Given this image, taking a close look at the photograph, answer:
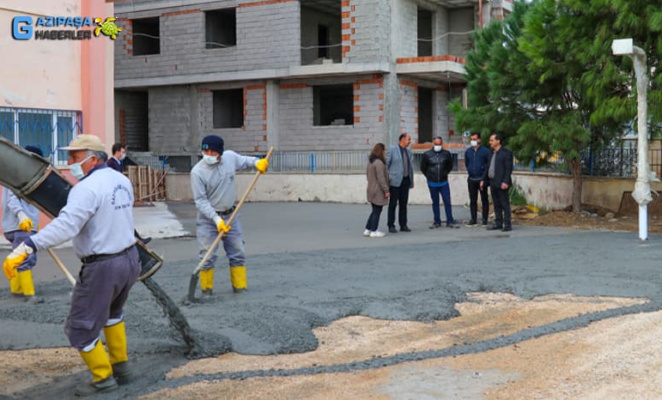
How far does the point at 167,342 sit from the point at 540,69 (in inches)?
458

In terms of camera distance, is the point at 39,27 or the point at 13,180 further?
the point at 39,27

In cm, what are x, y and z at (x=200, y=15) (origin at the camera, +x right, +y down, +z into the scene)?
(-493, -699, 2968)

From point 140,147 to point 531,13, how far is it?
69.9ft

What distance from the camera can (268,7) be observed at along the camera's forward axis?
92.3 feet

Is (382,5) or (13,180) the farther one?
(382,5)

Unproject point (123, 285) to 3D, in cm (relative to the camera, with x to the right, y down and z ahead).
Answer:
(-145, 60, 550)

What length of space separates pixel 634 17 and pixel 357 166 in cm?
1288

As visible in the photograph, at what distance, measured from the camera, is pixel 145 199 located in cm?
2622

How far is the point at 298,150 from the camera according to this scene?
2844 cm

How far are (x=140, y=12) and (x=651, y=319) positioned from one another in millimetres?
27481

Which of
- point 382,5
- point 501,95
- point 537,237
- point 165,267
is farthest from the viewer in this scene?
point 382,5

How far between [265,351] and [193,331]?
2.20ft

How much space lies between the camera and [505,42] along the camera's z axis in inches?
684

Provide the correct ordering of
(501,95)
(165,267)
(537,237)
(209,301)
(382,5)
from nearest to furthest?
(209,301) → (165,267) → (537,237) → (501,95) → (382,5)

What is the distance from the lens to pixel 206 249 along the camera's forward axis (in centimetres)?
878

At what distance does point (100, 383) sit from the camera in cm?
538

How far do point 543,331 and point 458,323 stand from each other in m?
0.91

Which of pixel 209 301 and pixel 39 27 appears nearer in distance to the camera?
pixel 209 301

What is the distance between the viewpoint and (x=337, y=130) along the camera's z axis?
2763cm

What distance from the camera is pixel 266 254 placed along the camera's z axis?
1218cm

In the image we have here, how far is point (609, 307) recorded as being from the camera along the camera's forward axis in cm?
774

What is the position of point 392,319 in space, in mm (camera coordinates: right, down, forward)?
(591, 1146, 7512)
